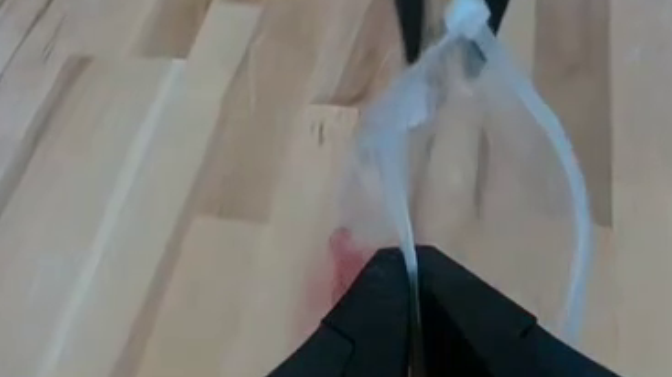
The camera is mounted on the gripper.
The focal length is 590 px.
Tell me how far into the scene the spot at 634,61 sits, measured from the camera. Report lengths in cm. -> roughly 36.5 cm
Estimate the distance between the camera and the spot at 134,119. Report lengths in cm. -> roughly 37.6 cm
Which is at less depth: the spot at 323,257 or the spot at 136,99? -> the spot at 323,257
Can you see whether the spot at 26,66 or the spot at 292,233 is farther from the camera? -> the spot at 26,66
If I'm looking through this camera, how far away is the spot at 464,260 (cm)? -> roughly 30.6 cm
